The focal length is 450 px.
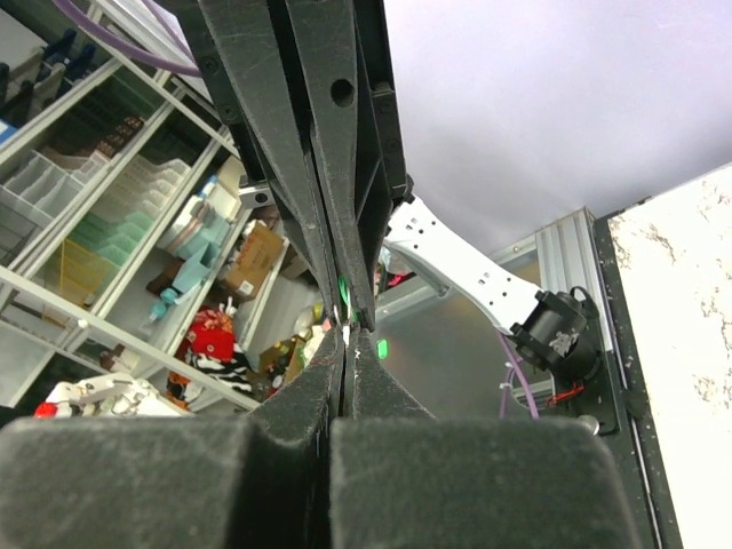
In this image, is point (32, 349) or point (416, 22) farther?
point (32, 349)

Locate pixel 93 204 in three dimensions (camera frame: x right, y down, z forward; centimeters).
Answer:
(-122.2, -32.3, 197.0)

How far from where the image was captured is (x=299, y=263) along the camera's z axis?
2856 mm

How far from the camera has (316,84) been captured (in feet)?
0.497

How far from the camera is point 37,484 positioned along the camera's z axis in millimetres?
30

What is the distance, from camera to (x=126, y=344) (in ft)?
5.994

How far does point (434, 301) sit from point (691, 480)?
547 millimetres

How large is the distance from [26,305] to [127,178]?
755 mm

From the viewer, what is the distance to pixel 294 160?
15.5 cm

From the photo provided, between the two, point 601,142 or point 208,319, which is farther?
point 208,319

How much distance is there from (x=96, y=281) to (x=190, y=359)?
1.677ft

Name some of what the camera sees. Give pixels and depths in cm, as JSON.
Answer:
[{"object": "green key", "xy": [343, 291], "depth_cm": 15.3}]

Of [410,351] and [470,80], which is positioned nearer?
[470,80]

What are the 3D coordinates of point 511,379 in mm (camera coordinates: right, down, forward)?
(212, 152, 665)

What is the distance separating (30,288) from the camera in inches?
63.85

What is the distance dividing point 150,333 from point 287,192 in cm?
232.8

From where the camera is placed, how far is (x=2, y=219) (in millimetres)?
1796

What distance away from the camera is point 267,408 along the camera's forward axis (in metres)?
0.080
